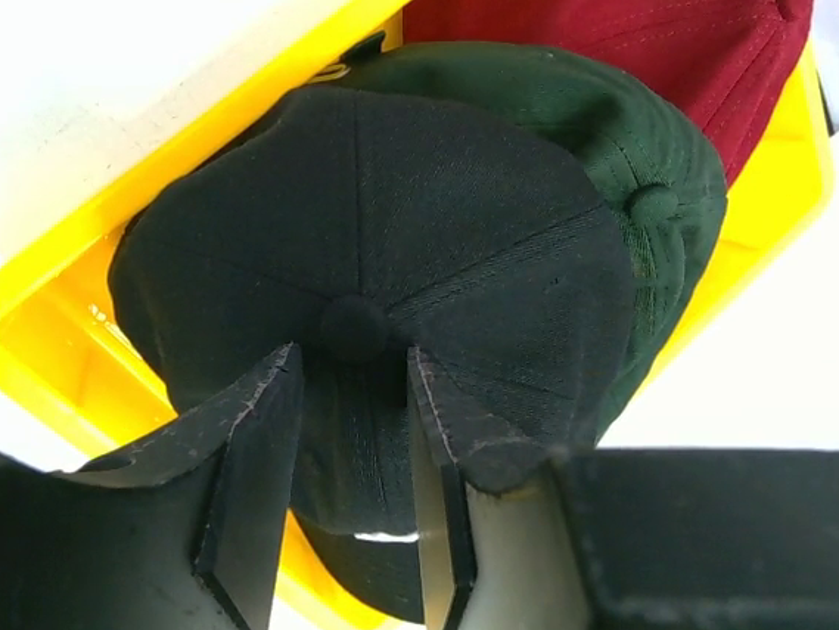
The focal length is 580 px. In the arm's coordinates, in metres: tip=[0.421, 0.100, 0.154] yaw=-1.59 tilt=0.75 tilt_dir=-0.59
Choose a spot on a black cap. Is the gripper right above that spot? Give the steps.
Black cap: at (370, 226)
Going straight down, the gripper lands at: (353, 360)
Error right in the image ≈ 0.007 m
Error up in the image ≈ 0.033 m
Image right, in the arm's axes = (cos(yaw), sin(yaw)) = (cos(-1.59), sin(-1.59)) = (-0.019, -1.000)
Image up, in the arm's axes = (-sin(yaw), cos(yaw)) = (1.000, -0.019)
Move = error right × image right + error up × image up = 0.007 × (-0.019, -1.000) + 0.033 × (1.000, -0.019) = (0.033, -0.008) m
Target = tip + move = (0.421, 0.100) + (0.033, -0.008) = (0.454, 0.092) m
Length of the move = √(0.033² + (-0.008)²) = 0.034 m
Lined up (within 0.02 m)? 0.034 ≥ 0.02, so no
